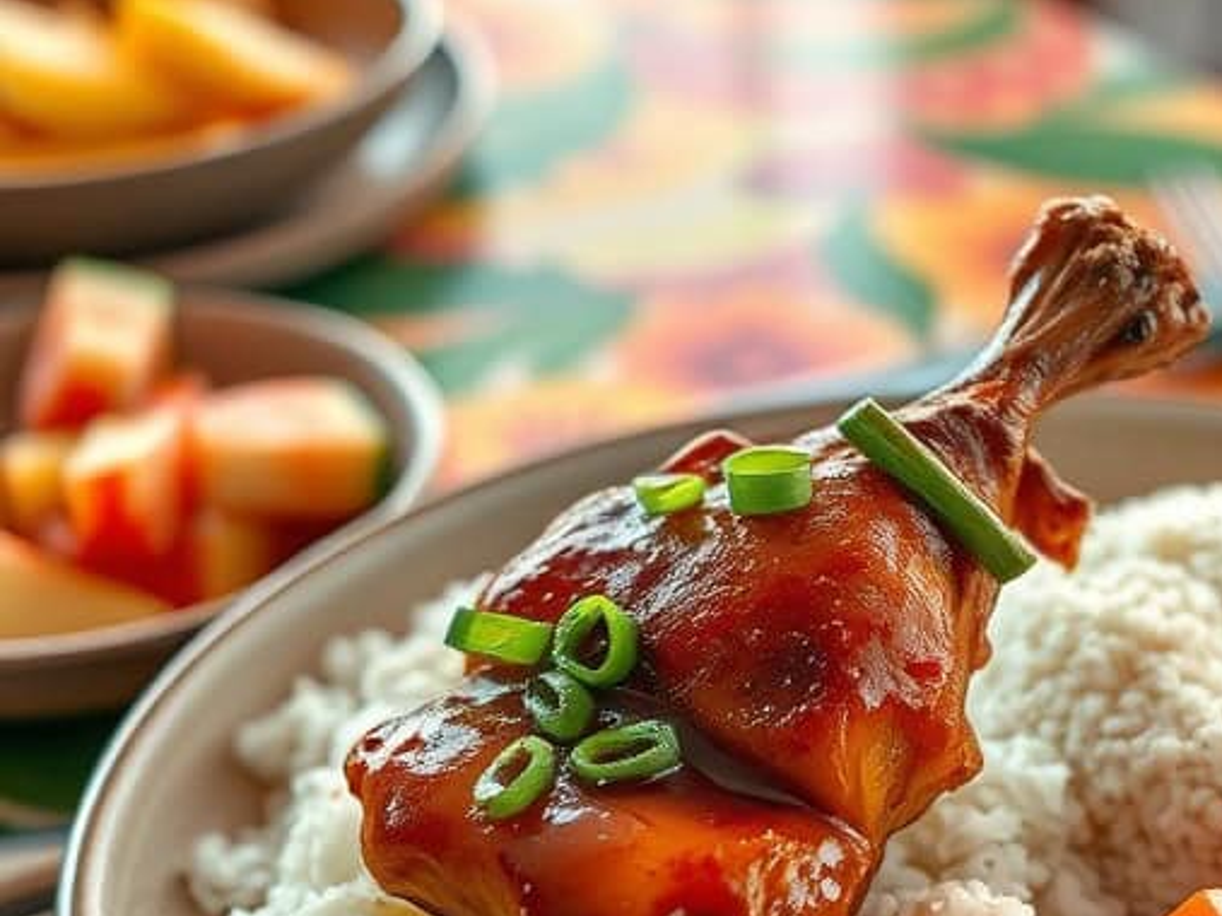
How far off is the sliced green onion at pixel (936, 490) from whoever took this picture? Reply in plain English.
592 mm or so.
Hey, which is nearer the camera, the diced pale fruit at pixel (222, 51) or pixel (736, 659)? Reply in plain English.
Pixel (736, 659) is closer.
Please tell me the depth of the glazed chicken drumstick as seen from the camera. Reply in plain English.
571 mm or so.
